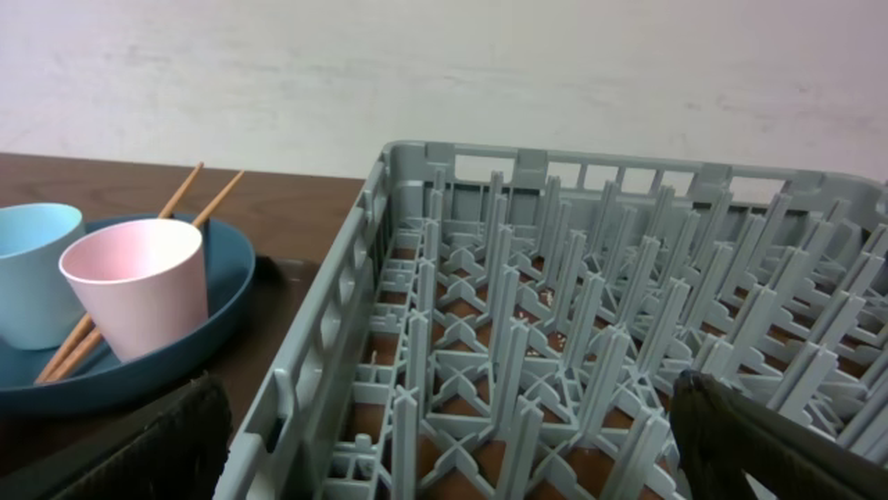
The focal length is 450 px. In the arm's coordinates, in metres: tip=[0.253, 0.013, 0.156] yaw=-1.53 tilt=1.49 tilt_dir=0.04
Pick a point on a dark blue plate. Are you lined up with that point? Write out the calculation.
Dark blue plate: at (106, 382)
Where the gripper would land if lowered vertically: below the image
Offset right in the image ≈ -0.184 m
Offset up in the image ≈ 0.113 m
Image right, in the arm's axes = (cos(yaw), sin(yaw)) = (cos(-1.53), sin(-1.53)) = (0.041, -0.999)
Image up, in the arm's axes = (-sin(yaw), cos(yaw)) = (0.999, 0.041)
Move = offset right * image right + offset up * image up = -0.184 * (0.041, -0.999) + 0.113 * (0.999, 0.041) = (0.105, 0.188) m
Target = tip + move = (0.253, 0.013) + (0.105, 0.188) = (0.358, 0.201) m
Length of the move = sqrt(0.105^2 + 0.188^2) = 0.215 m
Lined up (within 0.02 m)? 0.215 >= 0.02, so no
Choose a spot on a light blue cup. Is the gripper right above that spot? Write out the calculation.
Light blue cup: at (42, 227)
Where the gripper would land if lowered vertically: below the image
Offset right in the image ≈ -0.280 m
Offset up in the image ≈ 0.212 m
Image right, in the arm's axes = (cos(yaw), sin(yaw)) = (cos(-1.53), sin(-1.53)) = (0.041, -0.999)
Image up, in the arm's axes = (-sin(yaw), cos(yaw)) = (0.999, 0.041)
Move = offset right * image right + offset up * image up = -0.280 * (0.041, -0.999) + 0.212 * (0.999, 0.041) = (0.200, 0.288) m
Target = tip + move = (0.253, 0.013) + (0.200, 0.288) = (0.453, 0.301) m
Length of the move = sqrt(0.200^2 + 0.288^2) = 0.351 m
Lined up (within 0.02 m)? 0.351 >= 0.02, so no
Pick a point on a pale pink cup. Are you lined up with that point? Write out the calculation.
Pale pink cup: at (131, 265)
Where the gripper would land if lowered vertically: below the image
Offset right in the image ≈ -0.208 m
Offset up in the image ≈ 0.190 m
Image right, in the arm's axes = (cos(yaw), sin(yaw)) = (cos(-1.53), sin(-1.53)) = (0.041, -0.999)
Image up, in the arm's axes = (-sin(yaw), cos(yaw)) = (0.999, 0.041)
Move = offset right * image right + offset up * image up = -0.208 * (0.041, -0.999) + 0.190 * (0.999, 0.041) = (0.181, 0.216) m
Target = tip + move = (0.253, 0.013) + (0.181, 0.216) = (0.434, 0.229) m
Length of the move = sqrt(0.181^2 + 0.216^2) = 0.282 m
Lined up (within 0.02 m)? 0.282 >= 0.02, so no
